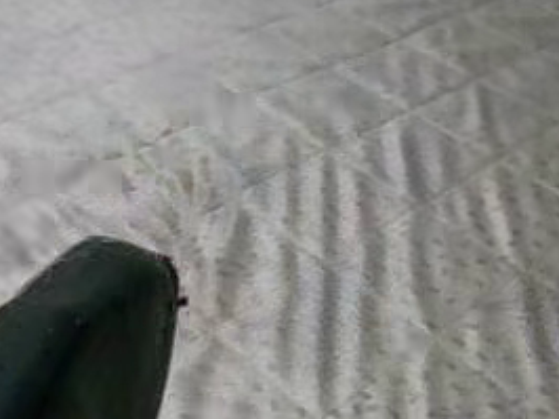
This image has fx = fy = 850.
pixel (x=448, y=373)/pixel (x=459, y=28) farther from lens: pixel (x=459, y=28)
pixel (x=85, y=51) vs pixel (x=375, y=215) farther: pixel (x=85, y=51)
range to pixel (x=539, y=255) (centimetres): 59.3
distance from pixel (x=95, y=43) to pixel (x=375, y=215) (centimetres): 33.9
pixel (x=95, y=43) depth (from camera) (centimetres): 81.1
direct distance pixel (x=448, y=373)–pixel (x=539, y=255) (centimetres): 13.4
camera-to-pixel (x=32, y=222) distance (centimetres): 62.1
